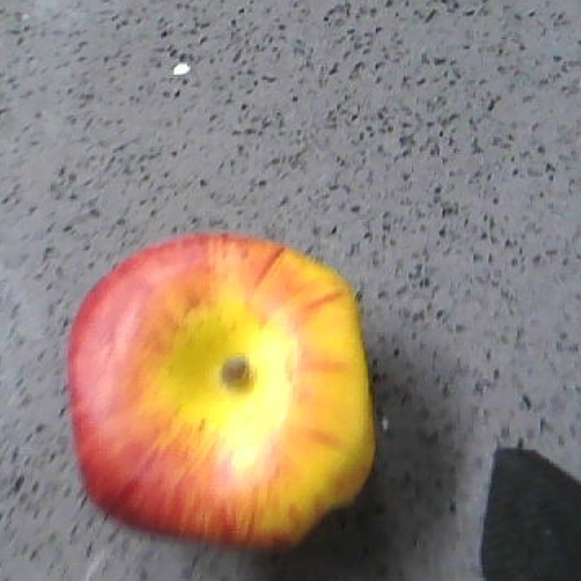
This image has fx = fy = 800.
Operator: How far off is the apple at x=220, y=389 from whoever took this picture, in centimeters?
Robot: ~15.9 centimeters
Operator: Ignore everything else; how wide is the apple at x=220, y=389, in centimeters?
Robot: ~5.9 centimeters
